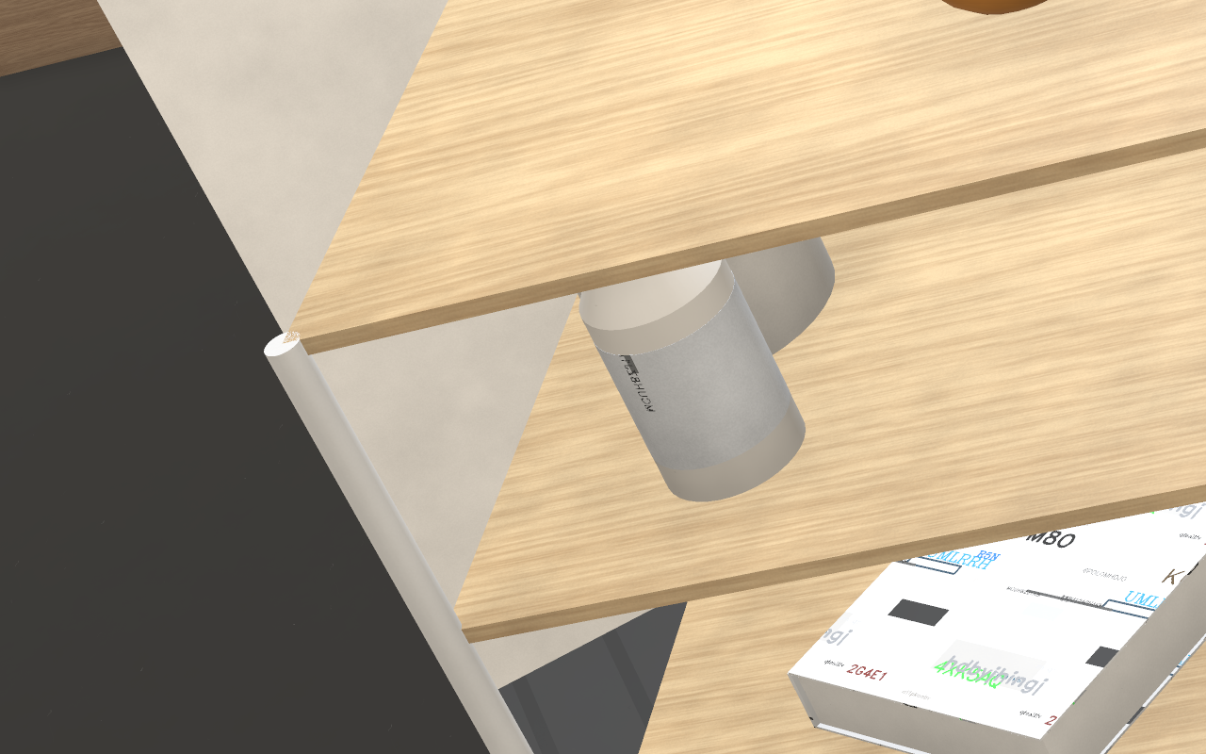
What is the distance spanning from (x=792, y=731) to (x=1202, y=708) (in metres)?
0.170

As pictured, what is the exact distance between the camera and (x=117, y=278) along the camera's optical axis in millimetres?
4273

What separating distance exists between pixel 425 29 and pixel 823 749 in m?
0.463

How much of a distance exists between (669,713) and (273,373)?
2416 mm

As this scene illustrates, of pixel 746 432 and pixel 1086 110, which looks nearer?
pixel 1086 110

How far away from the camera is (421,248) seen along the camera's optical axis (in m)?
1.374

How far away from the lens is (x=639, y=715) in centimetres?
182.1

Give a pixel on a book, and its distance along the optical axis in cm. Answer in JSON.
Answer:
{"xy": [1016, 641], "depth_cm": 145.8}

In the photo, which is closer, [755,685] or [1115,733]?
[1115,733]

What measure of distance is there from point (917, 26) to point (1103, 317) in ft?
0.441

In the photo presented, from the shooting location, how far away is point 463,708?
3332 mm

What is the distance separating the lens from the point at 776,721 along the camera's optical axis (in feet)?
5.020

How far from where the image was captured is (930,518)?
1.355 meters

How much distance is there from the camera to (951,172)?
4.148 ft

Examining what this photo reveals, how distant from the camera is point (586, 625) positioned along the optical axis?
1974 mm

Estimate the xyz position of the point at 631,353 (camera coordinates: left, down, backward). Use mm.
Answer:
(-10, -8, -1389)

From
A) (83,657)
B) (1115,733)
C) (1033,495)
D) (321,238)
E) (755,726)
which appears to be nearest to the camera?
(1033,495)

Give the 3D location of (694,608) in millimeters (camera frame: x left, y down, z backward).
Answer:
(-37, 94, -1615)
